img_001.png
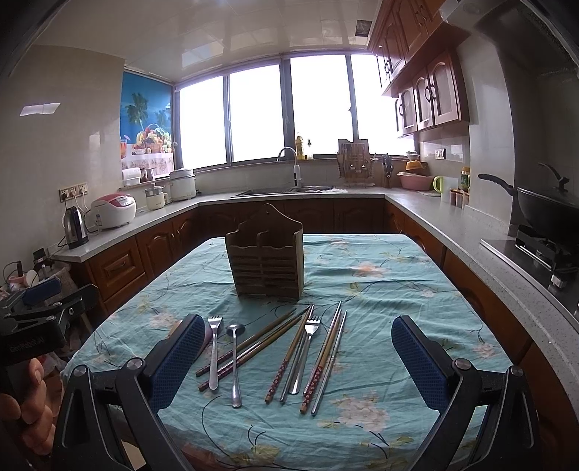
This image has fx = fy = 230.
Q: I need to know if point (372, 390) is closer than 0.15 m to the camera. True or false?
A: false
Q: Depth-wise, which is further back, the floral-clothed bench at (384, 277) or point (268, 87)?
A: point (268, 87)
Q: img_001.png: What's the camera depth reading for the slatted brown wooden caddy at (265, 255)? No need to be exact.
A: 0.44 m
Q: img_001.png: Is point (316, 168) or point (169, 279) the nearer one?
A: point (169, 279)
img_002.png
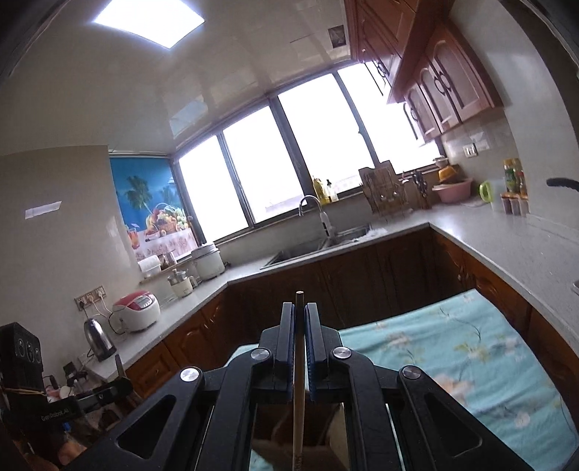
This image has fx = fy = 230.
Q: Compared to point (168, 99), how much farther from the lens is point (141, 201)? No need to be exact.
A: 0.46 m
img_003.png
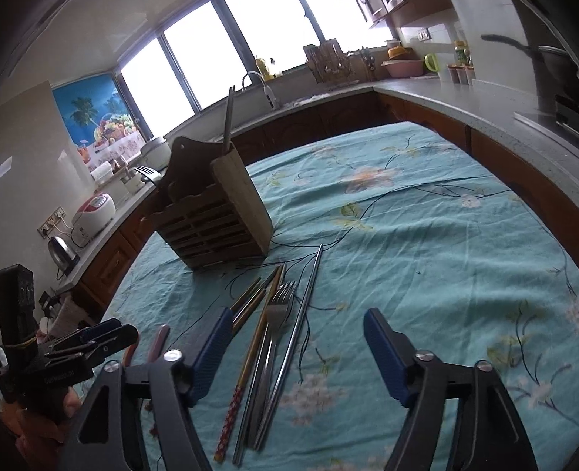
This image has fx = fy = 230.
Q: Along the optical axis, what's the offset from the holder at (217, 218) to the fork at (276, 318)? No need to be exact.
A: -0.06 m
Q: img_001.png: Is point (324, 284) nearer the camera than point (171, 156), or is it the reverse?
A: point (324, 284)
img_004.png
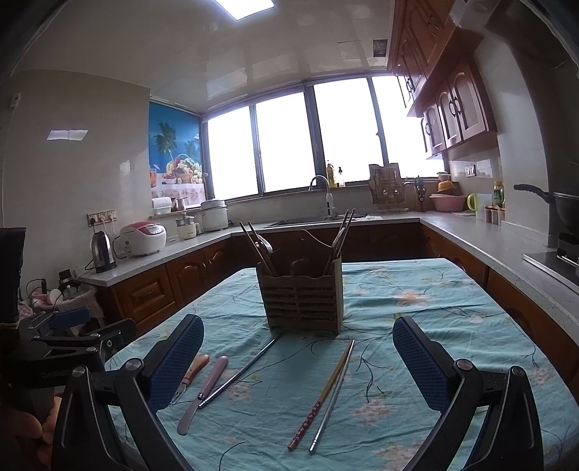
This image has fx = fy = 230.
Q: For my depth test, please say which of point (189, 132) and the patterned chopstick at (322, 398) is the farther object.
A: point (189, 132)
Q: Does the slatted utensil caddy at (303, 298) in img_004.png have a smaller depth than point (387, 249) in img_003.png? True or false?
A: false
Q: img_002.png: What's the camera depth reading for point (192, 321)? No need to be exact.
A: 1.20 m
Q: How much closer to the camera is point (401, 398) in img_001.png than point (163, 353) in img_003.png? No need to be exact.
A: 0.03 m
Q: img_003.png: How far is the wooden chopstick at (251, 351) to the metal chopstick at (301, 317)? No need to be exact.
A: 0.06 m
